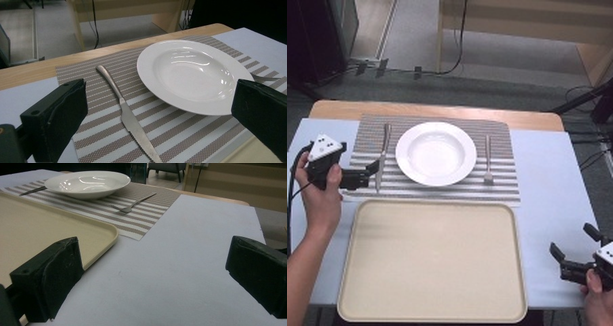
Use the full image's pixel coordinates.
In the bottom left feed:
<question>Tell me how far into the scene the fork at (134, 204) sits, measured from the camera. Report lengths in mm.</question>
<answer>352</answer>
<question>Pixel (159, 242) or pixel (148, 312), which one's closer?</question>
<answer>pixel (148, 312)</answer>
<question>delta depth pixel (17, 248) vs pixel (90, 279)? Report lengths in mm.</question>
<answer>36</answer>
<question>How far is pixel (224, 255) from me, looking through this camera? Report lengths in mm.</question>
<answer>213</answer>
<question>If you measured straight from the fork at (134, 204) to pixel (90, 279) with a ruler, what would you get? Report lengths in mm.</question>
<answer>228</answer>
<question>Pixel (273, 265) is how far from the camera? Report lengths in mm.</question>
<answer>62</answer>
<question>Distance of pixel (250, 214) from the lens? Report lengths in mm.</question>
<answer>327</answer>
